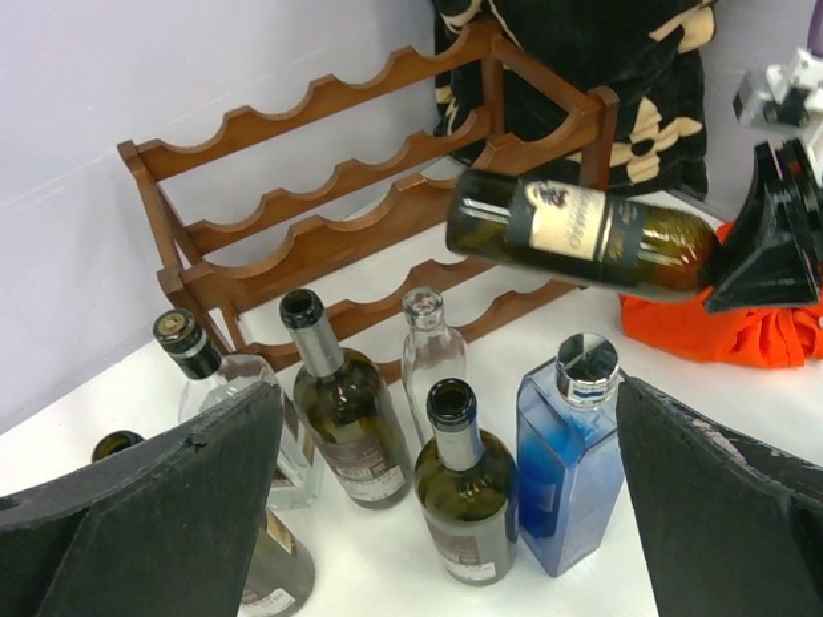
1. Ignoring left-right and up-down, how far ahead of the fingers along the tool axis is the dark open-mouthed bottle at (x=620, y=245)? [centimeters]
23.5 cm
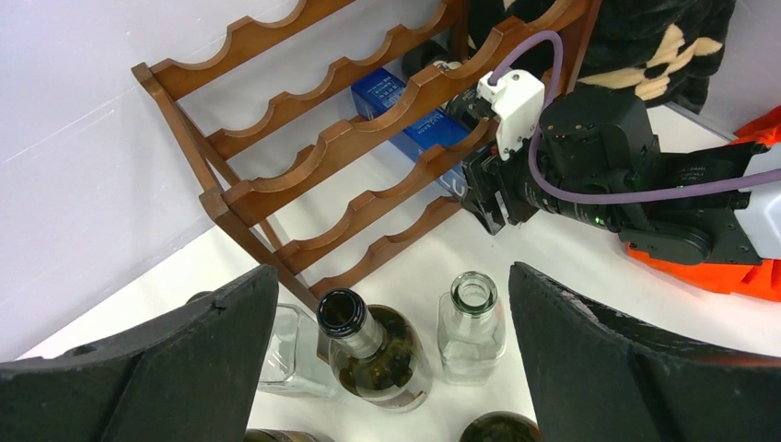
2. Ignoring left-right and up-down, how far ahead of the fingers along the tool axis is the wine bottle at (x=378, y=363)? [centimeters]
2.6 cm
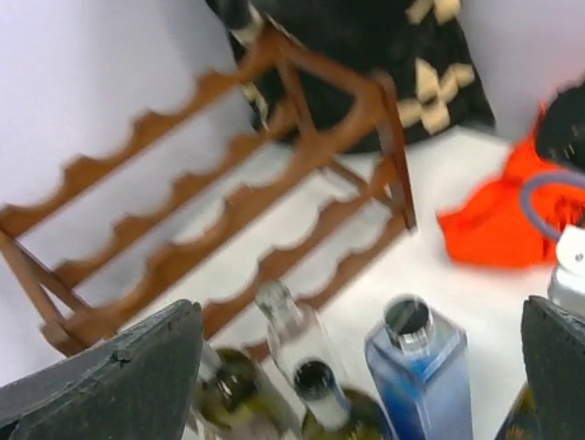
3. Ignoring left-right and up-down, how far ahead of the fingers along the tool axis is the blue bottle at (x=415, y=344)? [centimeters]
10.4 cm
